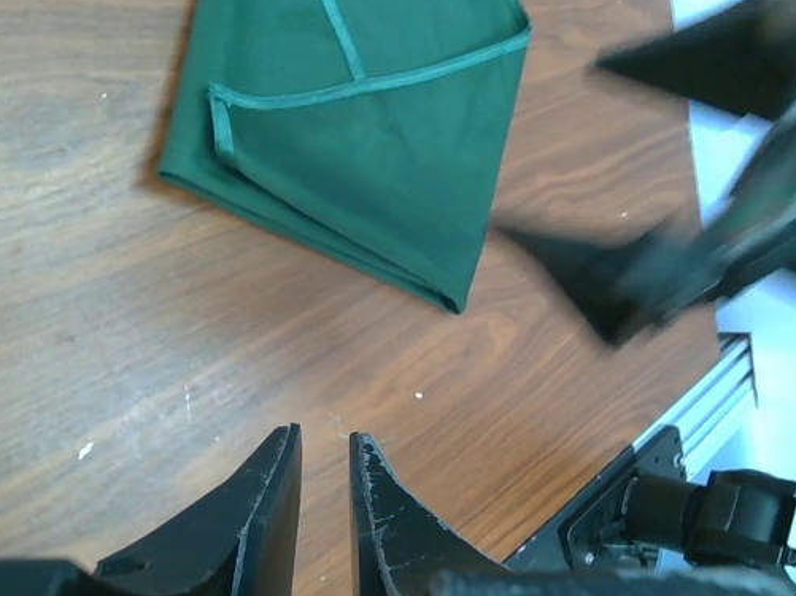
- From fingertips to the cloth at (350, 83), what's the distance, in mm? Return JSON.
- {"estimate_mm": 283}
